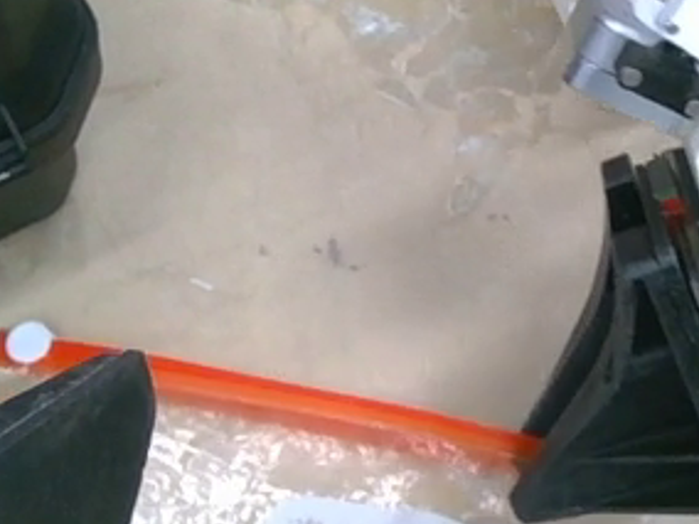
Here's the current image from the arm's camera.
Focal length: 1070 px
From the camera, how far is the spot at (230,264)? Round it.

43 cm.

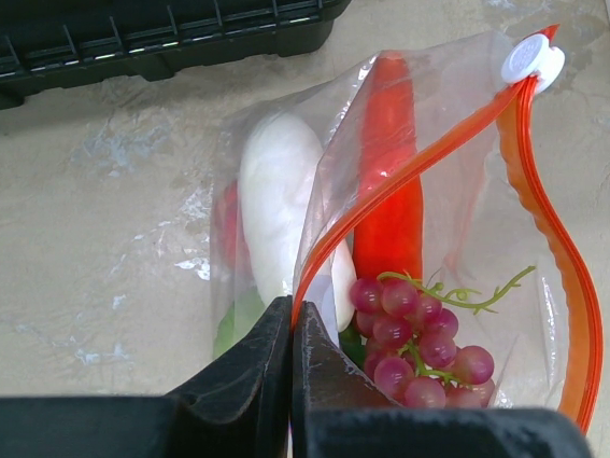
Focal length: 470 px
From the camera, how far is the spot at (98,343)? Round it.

36 cm.

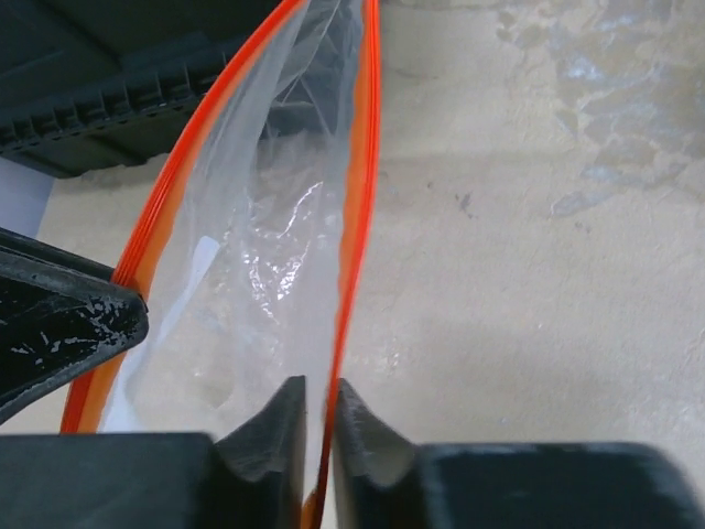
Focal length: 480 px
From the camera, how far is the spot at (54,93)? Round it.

33 cm.

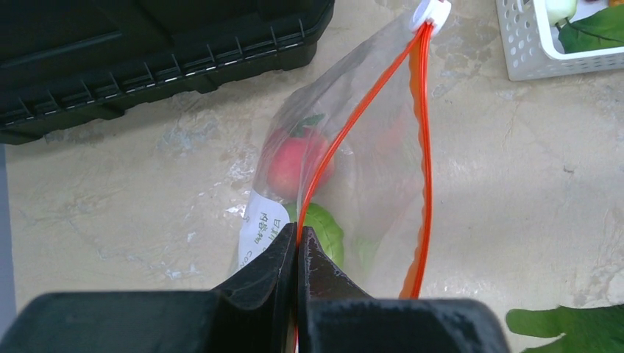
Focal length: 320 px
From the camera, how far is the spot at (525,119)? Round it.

38 cm.

